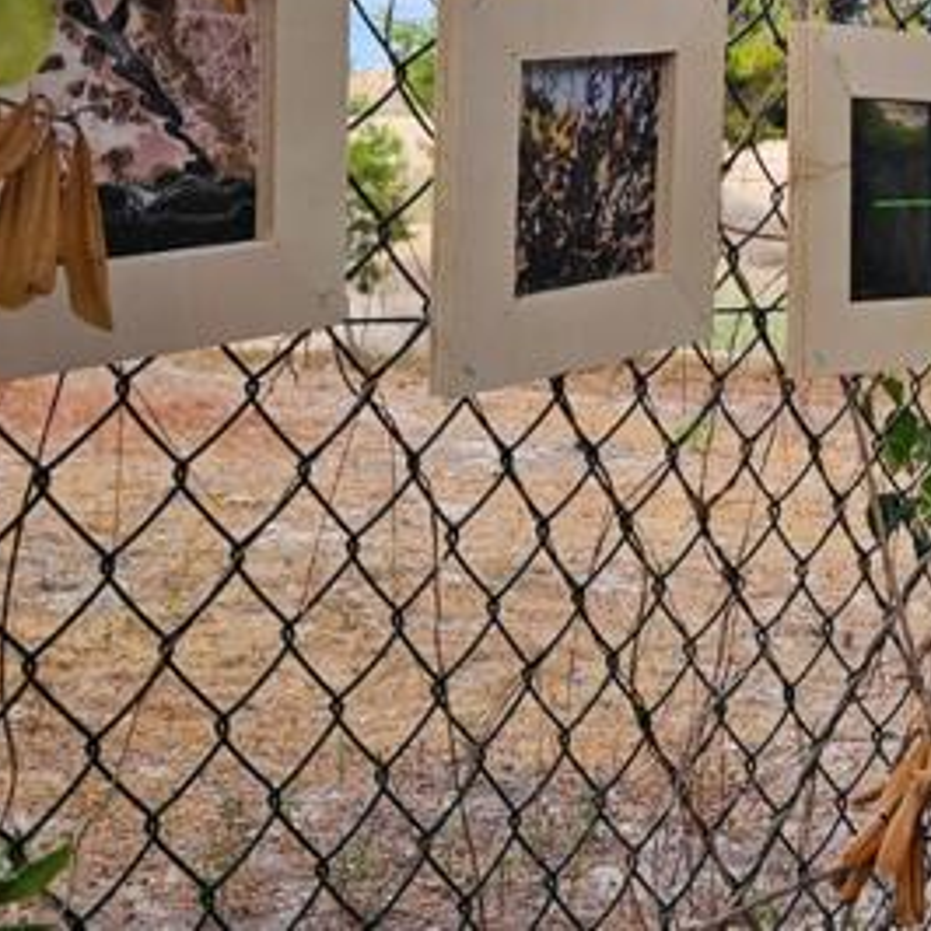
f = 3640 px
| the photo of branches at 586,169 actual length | 0.4 ft |
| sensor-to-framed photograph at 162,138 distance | 5.3 ft |
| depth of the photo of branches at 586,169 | 6.0 ft |
